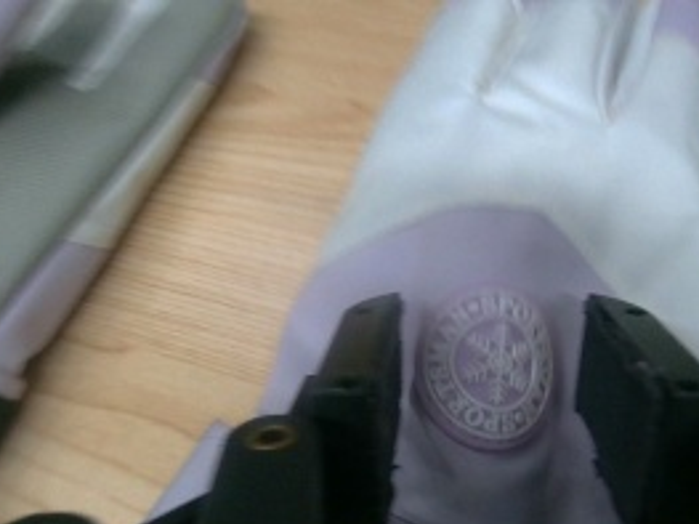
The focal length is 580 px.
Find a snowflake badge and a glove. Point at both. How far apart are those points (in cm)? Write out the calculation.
Snowflake badge: pixel (485, 352), depth ≈ 10.3 cm
Glove: pixel (570, 176), depth ≈ 12.0 cm
Gap in the image plane ≈ 4.0 cm
Depth gap = 12.0 - 10.3 = 1.7 cm
Total distance = sqrt(gap in the image plane^2 + depth gap^2) = sqrt(4.0^2 + 1.7^2) = 4.3 cm
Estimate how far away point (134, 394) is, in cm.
15.3
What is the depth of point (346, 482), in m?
0.075
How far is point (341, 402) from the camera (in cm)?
7.3
